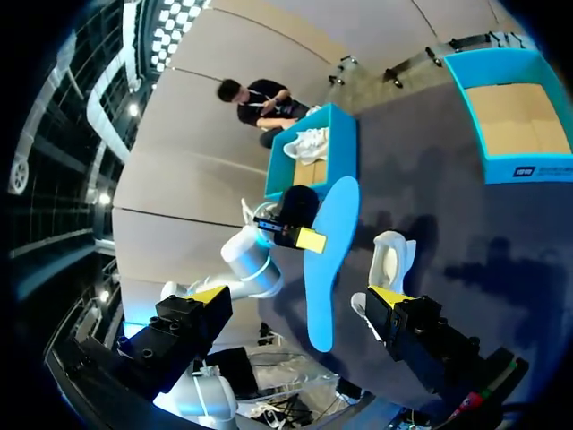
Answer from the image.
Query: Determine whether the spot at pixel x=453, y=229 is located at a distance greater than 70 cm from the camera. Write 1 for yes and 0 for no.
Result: 0
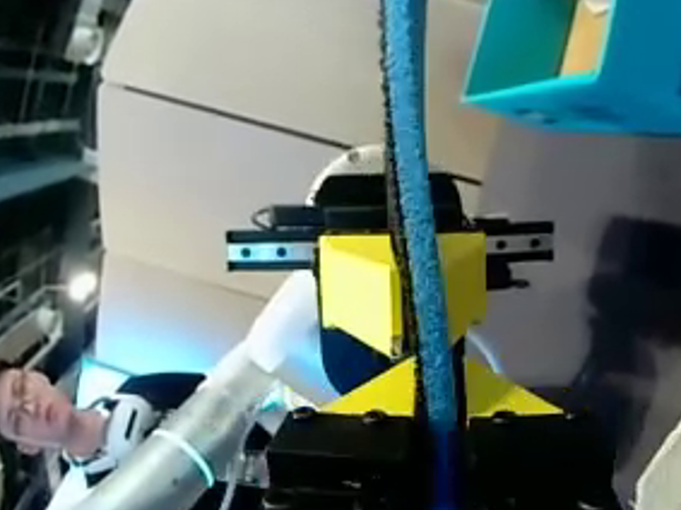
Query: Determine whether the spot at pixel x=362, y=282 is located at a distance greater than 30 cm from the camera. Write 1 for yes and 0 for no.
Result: 0
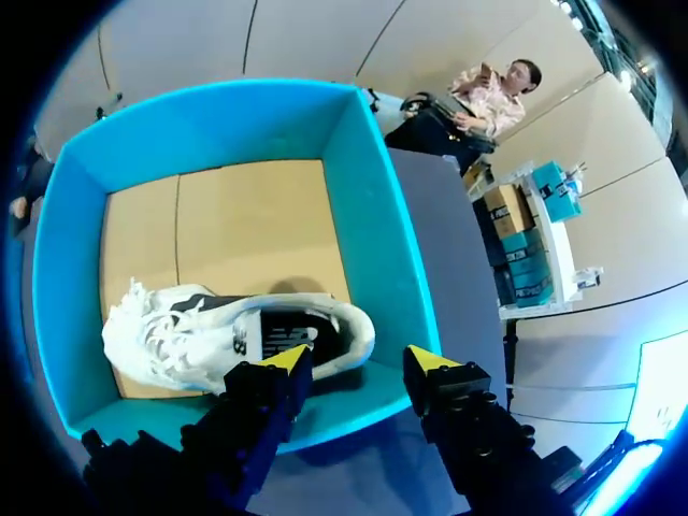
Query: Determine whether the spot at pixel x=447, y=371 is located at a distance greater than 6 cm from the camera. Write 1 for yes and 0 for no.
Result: 1
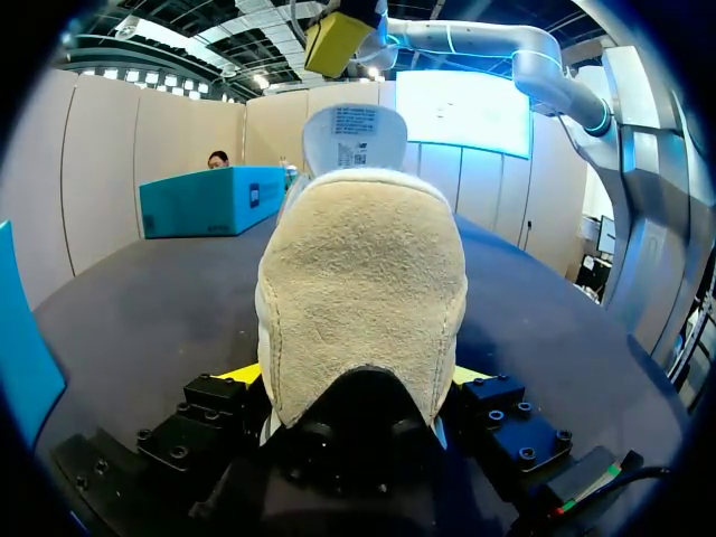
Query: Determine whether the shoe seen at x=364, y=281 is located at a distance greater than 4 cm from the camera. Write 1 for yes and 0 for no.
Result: 1
